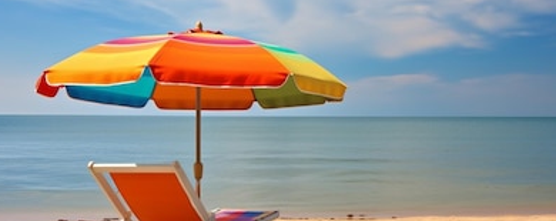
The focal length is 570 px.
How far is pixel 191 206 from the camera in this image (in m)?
4.41

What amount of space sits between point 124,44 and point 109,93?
1.75m

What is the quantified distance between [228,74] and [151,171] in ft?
3.00

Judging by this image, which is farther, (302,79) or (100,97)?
(100,97)

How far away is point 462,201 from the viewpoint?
11.7 m

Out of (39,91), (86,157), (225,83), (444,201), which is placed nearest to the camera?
(225,83)

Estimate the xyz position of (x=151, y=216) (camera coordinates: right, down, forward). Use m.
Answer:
(-1.02, 0.86, 4.69)

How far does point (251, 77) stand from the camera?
3.84 metres

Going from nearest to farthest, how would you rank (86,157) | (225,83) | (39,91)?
(225,83) → (39,91) → (86,157)

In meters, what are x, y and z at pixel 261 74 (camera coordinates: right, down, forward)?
(-0.11, -0.24, 3.85)

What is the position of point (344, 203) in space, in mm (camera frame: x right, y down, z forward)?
(1333, 1858, 11403)

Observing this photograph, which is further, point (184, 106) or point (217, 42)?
point (184, 106)

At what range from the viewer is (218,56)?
4083 millimetres

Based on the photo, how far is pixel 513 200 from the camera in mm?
11792

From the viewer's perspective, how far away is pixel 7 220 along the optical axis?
9682mm

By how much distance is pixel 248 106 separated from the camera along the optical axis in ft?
22.2

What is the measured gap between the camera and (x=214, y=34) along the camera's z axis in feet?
15.4

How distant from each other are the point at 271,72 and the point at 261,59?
27cm

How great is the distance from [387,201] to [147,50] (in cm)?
849

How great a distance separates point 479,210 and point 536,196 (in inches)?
108

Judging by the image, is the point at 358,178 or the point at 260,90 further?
the point at 358,178

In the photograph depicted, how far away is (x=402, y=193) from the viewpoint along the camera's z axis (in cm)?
1286

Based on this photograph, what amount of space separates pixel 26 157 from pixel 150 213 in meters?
21.0
